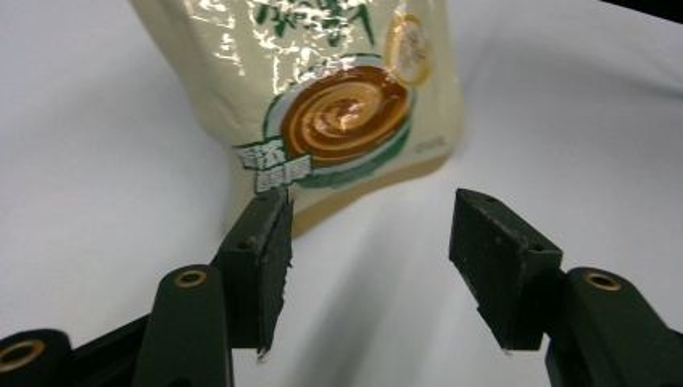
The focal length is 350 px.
- Can you tell how far the spot at (347, 208) is from the camera in centimeters?
= 17.3
- Looking at this photo, is the spot at (311, 68) or the spot at (18, 218) farther from where the picture was taken?
= spot at (18, 218)
- What depth does the camera see the spot at (298, 310) at in centimeters?
= 14.4
- I need the actual distance from the spot at (18, 218) to the spot at (382, 65), not the on-screen one. Give it in centimeters.
= 17.6
